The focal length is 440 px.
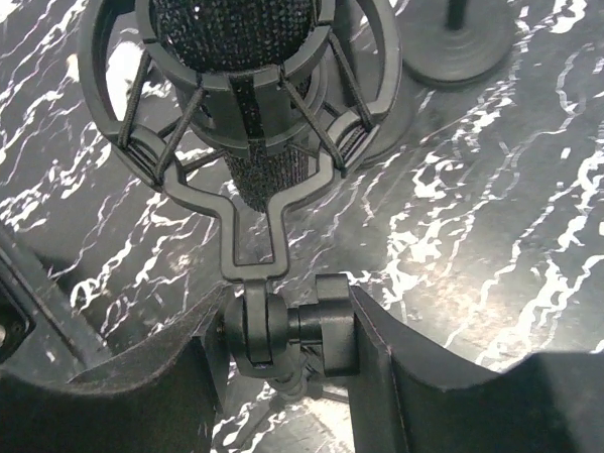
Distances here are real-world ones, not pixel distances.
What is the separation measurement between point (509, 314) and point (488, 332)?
0.02 m

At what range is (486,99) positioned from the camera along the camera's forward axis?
397 mm

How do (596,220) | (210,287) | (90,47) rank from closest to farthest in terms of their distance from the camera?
(90,47) → (596,220) → (210,287)

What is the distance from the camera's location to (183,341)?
90 mm

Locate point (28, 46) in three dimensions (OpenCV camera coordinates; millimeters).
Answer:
(-344, -226, 544)

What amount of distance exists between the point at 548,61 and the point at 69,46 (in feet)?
1.72

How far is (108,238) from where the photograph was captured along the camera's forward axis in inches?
17.96

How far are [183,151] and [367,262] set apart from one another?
0.22m

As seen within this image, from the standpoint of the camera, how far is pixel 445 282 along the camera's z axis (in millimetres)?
371

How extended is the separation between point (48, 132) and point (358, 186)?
37.0 cm

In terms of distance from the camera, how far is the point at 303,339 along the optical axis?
0.12 metres

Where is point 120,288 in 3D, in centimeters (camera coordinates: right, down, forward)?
(-18.5, 6.3, 44.0)

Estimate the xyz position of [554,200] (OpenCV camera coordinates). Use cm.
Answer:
(20.9, -2.2, 36.5)

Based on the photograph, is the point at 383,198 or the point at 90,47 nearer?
the point at 90,47

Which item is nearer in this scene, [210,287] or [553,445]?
[553,445]

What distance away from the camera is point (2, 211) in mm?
498

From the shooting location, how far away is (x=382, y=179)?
402 mm

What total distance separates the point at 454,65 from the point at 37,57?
489mm

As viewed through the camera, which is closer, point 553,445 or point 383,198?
point 553,445

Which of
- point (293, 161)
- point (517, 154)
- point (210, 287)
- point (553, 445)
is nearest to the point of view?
point (553, 445)

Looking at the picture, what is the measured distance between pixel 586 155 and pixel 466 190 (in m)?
0.10

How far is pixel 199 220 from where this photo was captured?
43.6 cm

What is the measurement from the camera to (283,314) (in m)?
0.11
